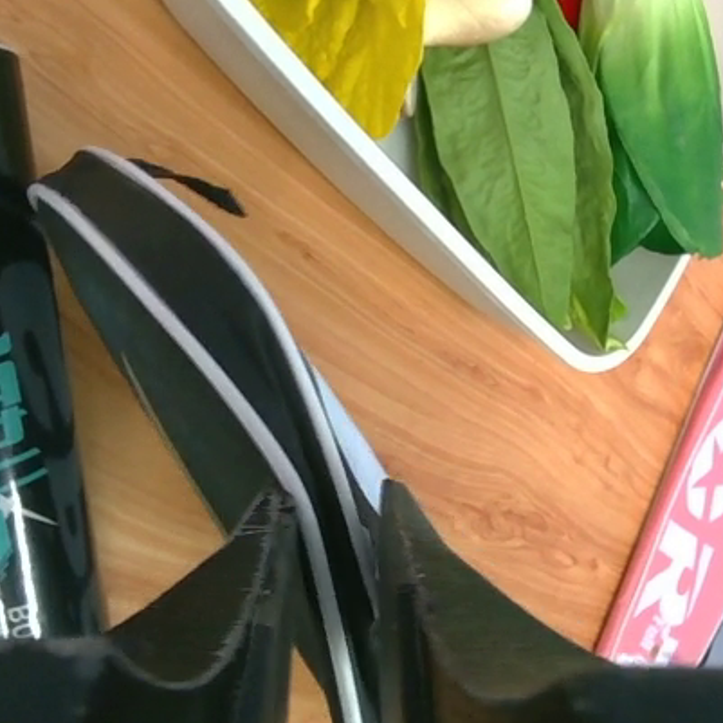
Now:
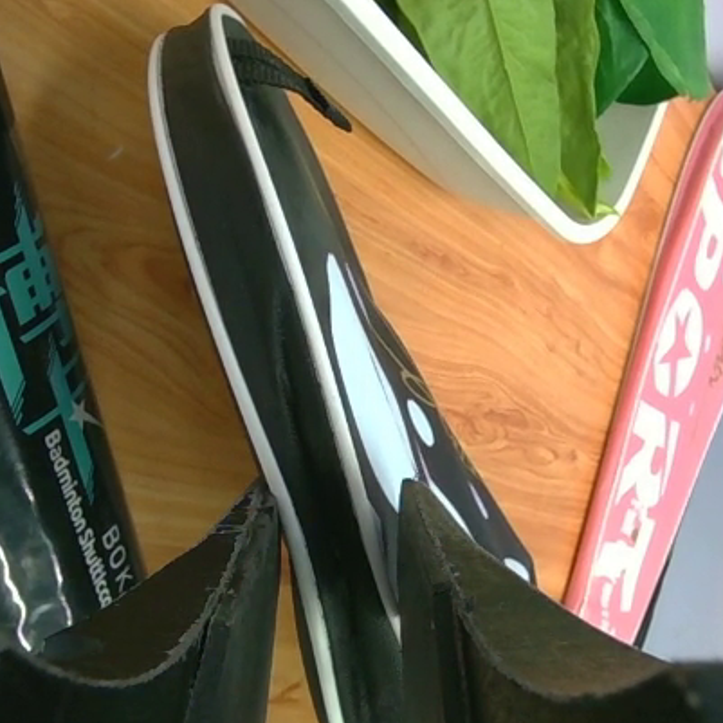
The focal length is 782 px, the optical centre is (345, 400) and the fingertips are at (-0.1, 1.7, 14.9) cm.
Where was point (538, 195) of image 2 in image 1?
[545, 327]
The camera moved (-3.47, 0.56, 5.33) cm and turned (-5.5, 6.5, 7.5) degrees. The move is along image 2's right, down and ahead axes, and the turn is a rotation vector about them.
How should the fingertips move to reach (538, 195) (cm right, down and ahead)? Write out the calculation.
Match in image 1: (545, 327)
Lens distortion: small
Corrected for the turn = (545, 327) rotated by (5.5, -6.5, -7.5) degrees = (439, 233)
Shift in x = 439 - 538 = -99 px
Pixels from centre = 439 - 345 = 94 px
Depth = (focal length × move right - pixels from centre × move ahead) / shift = (782 × (-3.47) - 94 × 5.33) / (-99) = (-2713.54 - 501.02) / (-99) = -3214.56 / (-99) = 32.5 cm
Right of the camera = (x - centre x) × depth / focal length = (538 - 345) × 32.5 / 782 = 8.0 cm
Down from the camera = (y - centre y) × depth / focal length = (195 - 400) × 32.5 / 782 = -8.5 cm
Offset = (right, down, depth) - fingertips = (8.0, -8.5, 32.5) - (-0.1, 1.7, 14.9) = (8.1, -10.2, 17.6) cm
Between the fingers? no
